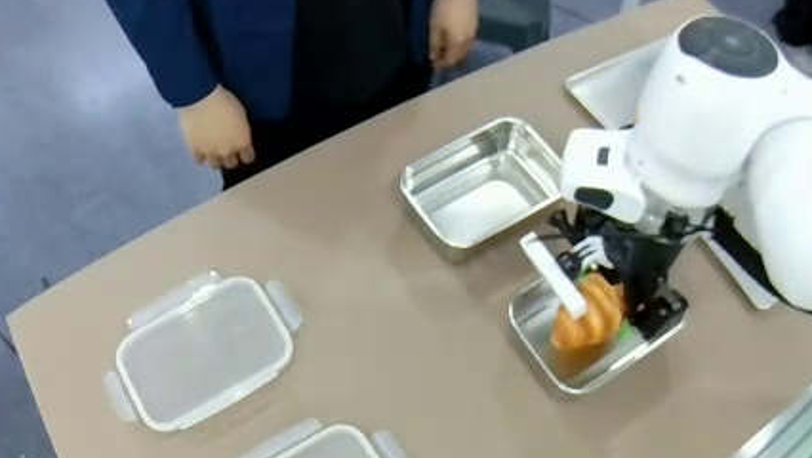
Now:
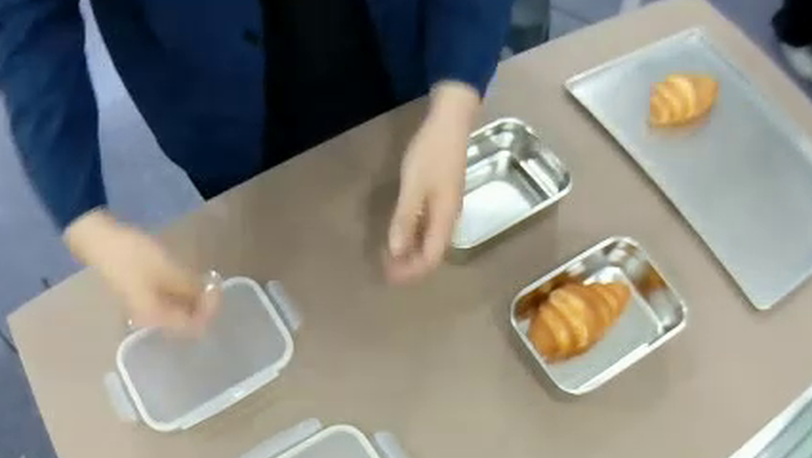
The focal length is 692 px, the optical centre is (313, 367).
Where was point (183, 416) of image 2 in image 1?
[183, 416]
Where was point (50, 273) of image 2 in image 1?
[49, 273]
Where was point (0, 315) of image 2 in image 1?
[0, 315]
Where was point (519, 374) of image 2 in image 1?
[519, 374]
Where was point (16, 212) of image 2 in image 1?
[15, 212]
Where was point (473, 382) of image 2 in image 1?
[473, 382]
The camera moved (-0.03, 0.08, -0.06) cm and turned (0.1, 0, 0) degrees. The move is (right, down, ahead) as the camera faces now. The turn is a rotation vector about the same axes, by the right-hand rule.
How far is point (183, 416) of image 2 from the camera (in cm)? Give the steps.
Match in image 1: (183, 416)
Lens distortion: small
Corrected for the turn = (183, 416) rotated by (-0.1, 0, 0) degrees = (183, 417)
Disparity in y = 417 - 416 = 1 px, too small to triangulate
Depth by eye ~ 73.5 cm
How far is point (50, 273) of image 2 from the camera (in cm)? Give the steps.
Match in image 1: (49, 273)
Lens distortion: too large to triangulate
Depth by eye ~ 186.1 cm
